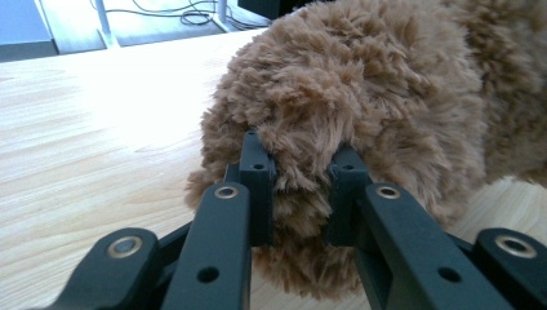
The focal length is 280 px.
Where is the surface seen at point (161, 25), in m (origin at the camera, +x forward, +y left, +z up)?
(1.825, 0.732, 0.852)

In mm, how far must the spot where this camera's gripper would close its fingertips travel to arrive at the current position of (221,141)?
28

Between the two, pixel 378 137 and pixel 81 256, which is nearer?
pixel 378 137

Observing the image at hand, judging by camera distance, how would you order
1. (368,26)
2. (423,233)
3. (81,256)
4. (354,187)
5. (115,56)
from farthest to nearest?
(115,56), (81,256), (368,26), (354,187), (423,233)

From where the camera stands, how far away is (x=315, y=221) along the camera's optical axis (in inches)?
3.65

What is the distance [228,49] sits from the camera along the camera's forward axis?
17.62 inches

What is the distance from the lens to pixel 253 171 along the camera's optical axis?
0.083 metres

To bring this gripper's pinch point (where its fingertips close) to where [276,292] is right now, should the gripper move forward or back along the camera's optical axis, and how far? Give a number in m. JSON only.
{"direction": "forward", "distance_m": 0.092}

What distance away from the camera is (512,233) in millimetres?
62

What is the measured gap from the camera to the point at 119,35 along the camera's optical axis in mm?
1641

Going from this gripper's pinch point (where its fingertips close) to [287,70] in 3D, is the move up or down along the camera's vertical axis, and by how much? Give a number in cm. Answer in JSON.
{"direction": "up", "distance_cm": 2.6}

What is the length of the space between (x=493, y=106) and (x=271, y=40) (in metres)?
0.108

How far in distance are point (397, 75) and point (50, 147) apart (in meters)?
0.298

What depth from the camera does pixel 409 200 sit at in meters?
0.072

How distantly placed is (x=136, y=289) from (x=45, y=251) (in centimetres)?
20.3

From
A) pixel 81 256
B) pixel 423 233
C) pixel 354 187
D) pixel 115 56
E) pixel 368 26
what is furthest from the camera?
pixel 115 56

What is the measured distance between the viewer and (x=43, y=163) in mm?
245

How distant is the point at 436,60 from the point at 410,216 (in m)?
0.074

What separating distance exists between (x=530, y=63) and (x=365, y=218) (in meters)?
0.116

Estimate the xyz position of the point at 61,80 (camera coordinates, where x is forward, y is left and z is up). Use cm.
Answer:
(32.8, 25.1, 8.8)

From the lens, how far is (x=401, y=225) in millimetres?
63

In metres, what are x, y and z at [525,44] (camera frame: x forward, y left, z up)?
(0.123, -0.111, 0.049)

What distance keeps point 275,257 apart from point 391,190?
50mm

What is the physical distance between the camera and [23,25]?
1333mm

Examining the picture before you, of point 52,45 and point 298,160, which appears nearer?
point 298,160

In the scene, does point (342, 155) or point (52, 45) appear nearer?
point (342, 155)

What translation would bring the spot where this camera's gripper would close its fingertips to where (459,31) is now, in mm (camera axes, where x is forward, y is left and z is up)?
(15, -78, 50)
